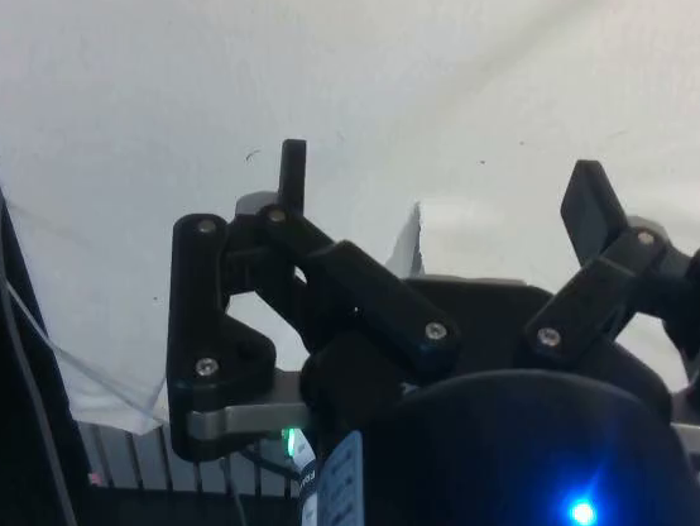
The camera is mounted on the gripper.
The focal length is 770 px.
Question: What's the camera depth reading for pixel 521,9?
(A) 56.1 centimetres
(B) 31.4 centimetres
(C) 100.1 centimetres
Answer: (A) 56.1 centimetres

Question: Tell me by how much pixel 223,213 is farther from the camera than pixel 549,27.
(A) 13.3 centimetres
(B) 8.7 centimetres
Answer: (A) 13.3 centimetres

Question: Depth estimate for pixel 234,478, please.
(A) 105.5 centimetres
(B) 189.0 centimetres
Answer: (A) 105.5 centimetres

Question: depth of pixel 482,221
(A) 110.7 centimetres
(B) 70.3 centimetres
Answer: (B) 70.3 centimetres

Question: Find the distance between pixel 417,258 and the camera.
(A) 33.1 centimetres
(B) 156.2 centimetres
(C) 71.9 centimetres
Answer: (C) 71.9 centimetres

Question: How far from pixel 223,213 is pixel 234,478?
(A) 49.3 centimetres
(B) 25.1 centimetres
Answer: (A) 49.3 centimetres

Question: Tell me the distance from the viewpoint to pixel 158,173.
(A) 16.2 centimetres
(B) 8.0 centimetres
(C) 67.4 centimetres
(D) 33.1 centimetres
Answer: (C) 67.4 centimetres

